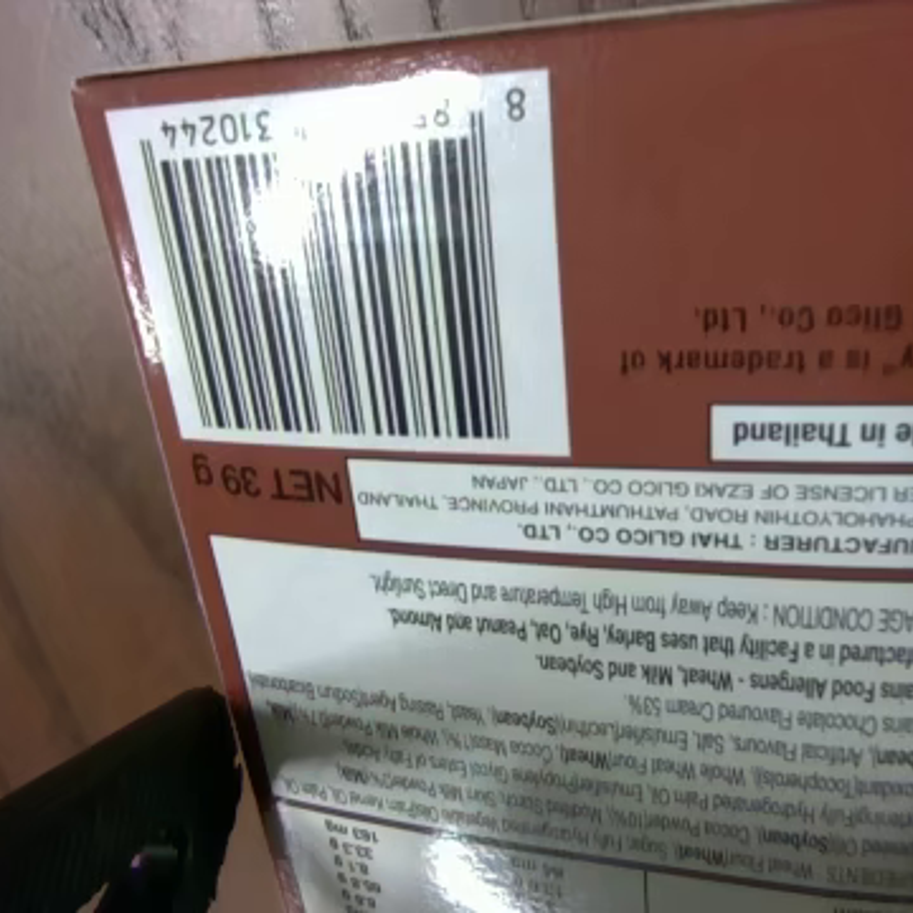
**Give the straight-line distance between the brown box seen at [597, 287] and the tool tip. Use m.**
0.06 m

